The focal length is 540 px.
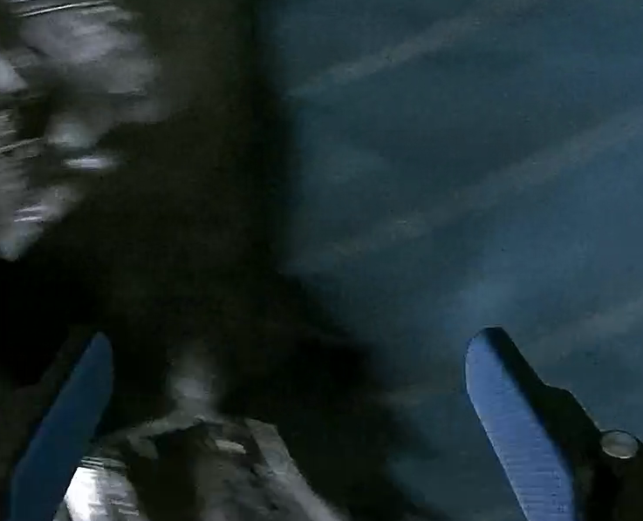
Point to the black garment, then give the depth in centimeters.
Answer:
(153,123), 18.5 centimeters

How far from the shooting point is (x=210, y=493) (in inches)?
7.85

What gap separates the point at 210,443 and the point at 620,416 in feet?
0.473

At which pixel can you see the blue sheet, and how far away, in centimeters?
(642,88), 12.1 centimeters

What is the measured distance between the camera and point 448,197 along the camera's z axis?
150 mm

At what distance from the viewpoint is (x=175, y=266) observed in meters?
0.188

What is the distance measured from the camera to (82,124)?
0.650 ft

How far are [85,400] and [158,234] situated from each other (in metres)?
0.104

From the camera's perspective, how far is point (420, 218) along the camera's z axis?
15.5 centimetres

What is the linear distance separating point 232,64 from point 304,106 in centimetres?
3.1

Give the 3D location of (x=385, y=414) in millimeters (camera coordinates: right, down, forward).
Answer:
(21, 52, 173)

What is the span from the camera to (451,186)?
0.149m

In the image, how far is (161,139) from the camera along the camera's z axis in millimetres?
185

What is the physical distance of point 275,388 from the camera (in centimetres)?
18.3

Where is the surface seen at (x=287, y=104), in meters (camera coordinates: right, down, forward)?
(-0.011, -0.051, 0.167)

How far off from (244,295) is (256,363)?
0.96 inches

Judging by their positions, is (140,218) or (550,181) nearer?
(550,181)

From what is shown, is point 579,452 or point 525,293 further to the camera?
point 525,293

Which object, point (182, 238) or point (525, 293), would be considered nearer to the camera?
point (525, 293)
